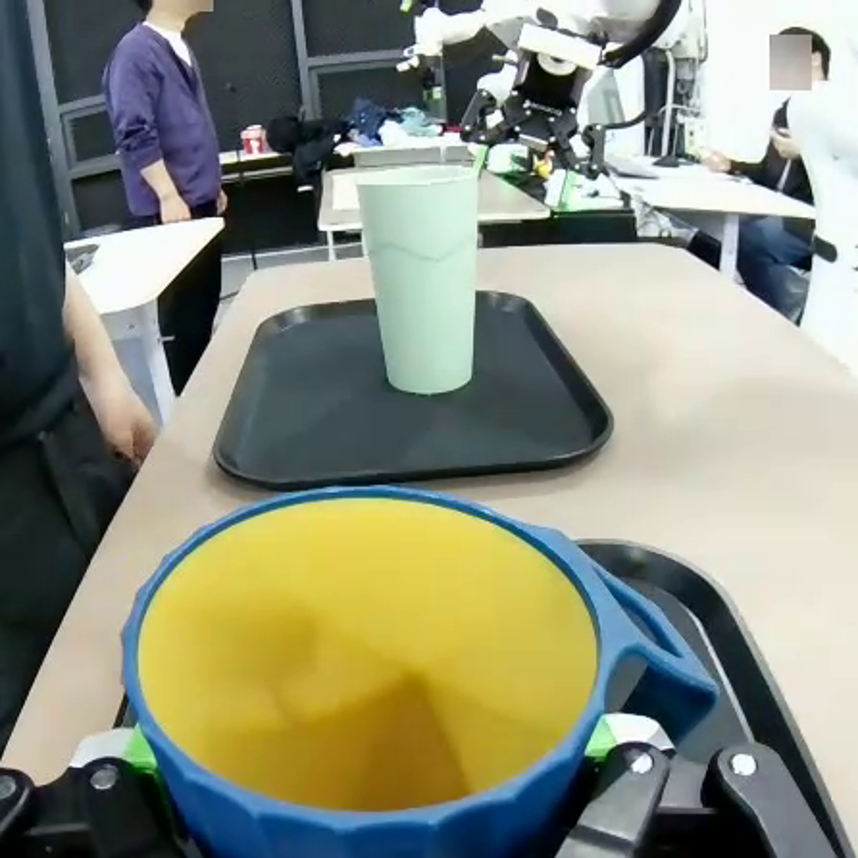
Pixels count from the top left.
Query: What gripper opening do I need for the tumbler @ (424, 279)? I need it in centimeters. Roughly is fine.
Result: 7 centimeters
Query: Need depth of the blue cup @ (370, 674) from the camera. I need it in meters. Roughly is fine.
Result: 0.15 meters
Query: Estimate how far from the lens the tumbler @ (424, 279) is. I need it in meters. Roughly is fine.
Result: 0.47 meters
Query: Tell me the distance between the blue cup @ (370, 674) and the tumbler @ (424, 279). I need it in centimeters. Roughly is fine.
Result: 37 centimeters
